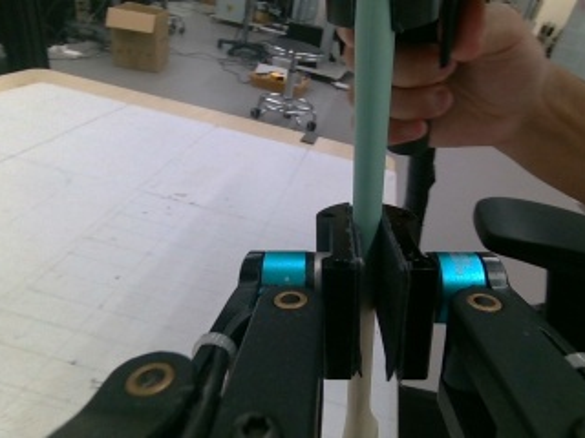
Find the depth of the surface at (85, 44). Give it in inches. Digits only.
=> 119.3
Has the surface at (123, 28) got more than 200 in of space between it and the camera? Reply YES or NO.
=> NO
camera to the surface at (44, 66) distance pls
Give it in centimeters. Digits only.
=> 126.6
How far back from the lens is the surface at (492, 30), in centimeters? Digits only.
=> 16.4
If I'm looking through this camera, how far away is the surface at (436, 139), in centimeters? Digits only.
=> 21.8
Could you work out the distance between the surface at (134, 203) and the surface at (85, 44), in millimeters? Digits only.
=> 3264
